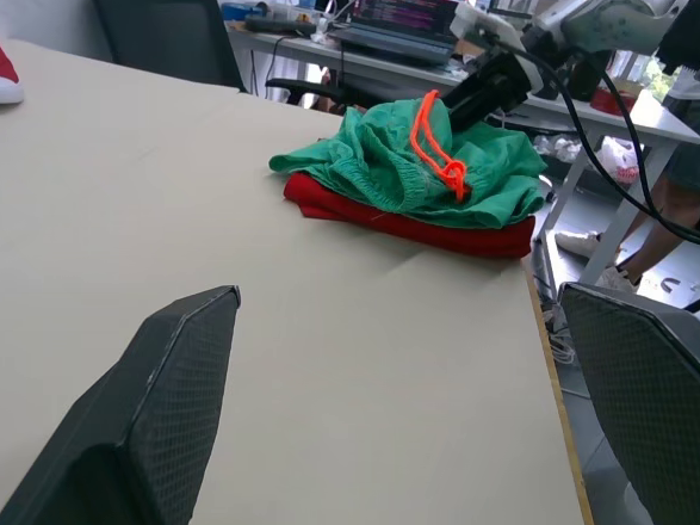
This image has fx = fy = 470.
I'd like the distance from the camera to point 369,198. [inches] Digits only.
16.0
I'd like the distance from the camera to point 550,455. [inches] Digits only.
10.2
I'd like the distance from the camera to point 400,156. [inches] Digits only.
16.2
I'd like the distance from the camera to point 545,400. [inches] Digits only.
11.5
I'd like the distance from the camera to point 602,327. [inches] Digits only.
3.4
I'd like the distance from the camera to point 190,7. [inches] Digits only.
41.1
